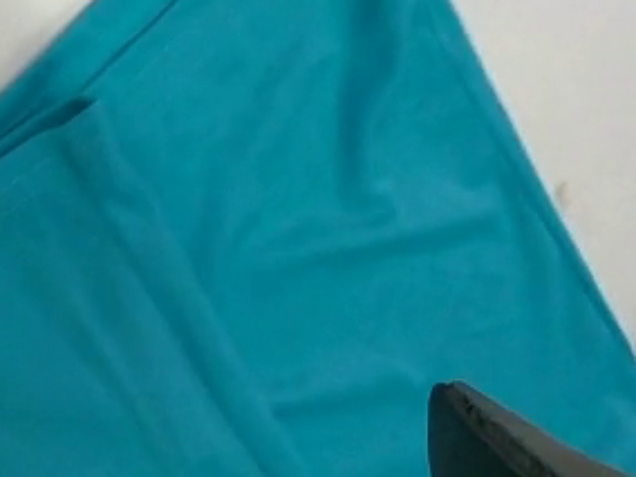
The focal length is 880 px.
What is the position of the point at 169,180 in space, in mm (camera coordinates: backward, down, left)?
(-297, -20, 51)

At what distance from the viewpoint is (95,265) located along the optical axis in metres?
0.278

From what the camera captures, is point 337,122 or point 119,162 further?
point 337,122

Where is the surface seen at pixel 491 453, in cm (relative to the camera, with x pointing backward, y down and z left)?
(-11.4, 2.8, -2.2)

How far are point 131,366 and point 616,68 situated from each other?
0.329 metres

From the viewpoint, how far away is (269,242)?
1.081 feet

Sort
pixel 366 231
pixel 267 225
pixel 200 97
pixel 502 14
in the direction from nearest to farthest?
1. pixel 200 97
2. pixel 267 225
3. pixel 366 231
4. pixel 502 14

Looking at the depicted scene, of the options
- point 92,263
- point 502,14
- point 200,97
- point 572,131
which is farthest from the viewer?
point 572,131

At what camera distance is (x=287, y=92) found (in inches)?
13.04

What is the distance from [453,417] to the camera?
13.4 cm

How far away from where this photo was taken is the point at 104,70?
0.912 feet

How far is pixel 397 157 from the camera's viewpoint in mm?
374

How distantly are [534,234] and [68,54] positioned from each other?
258 millimetres

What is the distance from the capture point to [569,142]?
0.467 m

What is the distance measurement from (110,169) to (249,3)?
0.273ft

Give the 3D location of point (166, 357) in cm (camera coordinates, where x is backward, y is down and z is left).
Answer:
(-29.8, 4.1, 5.2)

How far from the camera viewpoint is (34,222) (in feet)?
0.864

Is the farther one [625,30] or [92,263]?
[625,30]

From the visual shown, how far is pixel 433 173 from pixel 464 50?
0.185 ft

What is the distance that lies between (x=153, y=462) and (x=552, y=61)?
28.2 centimetres

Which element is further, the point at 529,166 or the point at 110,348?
the point at 529,166

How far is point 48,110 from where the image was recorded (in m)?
0.264

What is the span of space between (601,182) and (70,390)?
324mm
